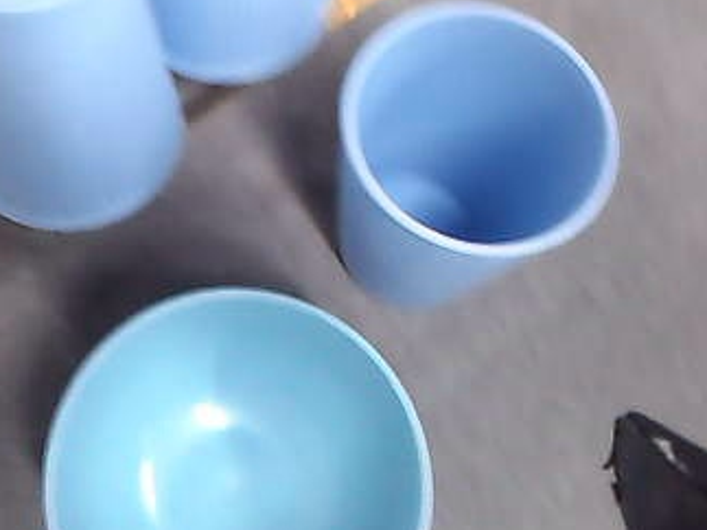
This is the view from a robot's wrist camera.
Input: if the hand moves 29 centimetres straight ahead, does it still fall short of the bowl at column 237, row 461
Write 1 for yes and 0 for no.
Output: 0
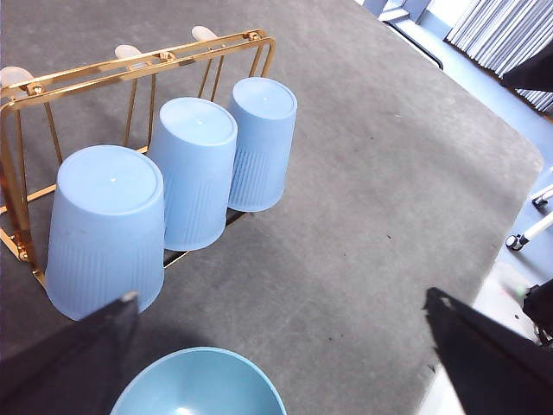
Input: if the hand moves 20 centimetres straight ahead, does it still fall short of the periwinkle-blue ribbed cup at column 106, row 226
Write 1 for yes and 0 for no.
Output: 0
